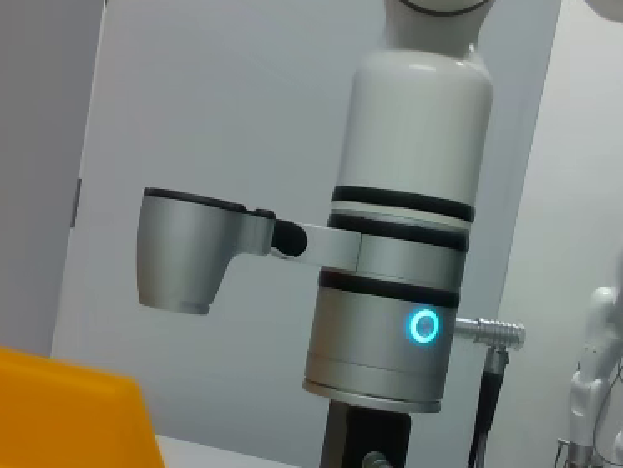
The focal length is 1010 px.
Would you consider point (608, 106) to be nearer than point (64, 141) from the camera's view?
No

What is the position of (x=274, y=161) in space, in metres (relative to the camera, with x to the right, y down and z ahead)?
(-0.033, -0.064, 0.904)

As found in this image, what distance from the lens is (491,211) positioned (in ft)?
3.025

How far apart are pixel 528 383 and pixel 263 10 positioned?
1.975m

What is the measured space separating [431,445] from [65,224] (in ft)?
1.269

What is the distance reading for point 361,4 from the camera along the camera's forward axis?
0.897 meters

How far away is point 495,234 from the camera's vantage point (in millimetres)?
924

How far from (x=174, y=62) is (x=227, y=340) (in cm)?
24.9

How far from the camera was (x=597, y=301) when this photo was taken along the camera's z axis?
2.284 m

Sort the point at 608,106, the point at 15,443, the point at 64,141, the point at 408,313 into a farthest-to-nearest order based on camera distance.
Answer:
the point at 608,106 → the point at 64,141 → the point at 15,443 → the point at 408,313

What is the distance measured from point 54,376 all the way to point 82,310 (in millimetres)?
385

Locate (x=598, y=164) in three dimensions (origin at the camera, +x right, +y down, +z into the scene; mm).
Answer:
(742, -178, 2646)

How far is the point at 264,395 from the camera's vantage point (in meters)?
0.922

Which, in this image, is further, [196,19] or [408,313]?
[196,19]

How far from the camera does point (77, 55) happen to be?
0.852 meters

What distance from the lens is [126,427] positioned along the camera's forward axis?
519mm

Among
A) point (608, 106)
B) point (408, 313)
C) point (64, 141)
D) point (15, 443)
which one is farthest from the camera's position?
point (608, 106)

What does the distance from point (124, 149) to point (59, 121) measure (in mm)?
71

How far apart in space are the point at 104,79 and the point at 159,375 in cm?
26.5

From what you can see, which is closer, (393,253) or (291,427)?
(393,253)

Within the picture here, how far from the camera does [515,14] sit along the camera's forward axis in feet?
2.987

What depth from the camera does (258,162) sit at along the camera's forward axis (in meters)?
0.904

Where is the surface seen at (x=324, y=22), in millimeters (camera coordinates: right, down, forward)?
(12, -183, 896)
